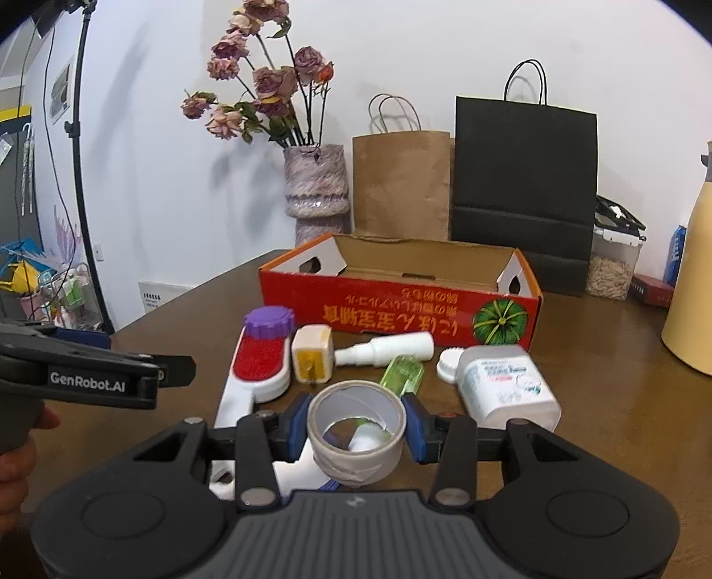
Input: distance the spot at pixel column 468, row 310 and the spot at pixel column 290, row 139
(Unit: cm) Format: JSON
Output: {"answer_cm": 48.9}
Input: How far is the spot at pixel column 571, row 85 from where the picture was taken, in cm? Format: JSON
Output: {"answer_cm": 41.0}
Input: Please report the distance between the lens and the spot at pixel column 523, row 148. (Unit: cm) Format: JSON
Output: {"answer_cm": 43.2}
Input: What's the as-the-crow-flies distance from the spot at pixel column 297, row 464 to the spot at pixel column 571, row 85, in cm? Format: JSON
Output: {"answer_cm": 73.8}
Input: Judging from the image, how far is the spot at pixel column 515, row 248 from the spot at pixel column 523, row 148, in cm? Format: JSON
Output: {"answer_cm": 17.0}
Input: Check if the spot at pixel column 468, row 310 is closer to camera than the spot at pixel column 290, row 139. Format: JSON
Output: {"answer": true}
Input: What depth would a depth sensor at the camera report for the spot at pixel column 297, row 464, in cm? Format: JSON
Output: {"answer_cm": 20.4}
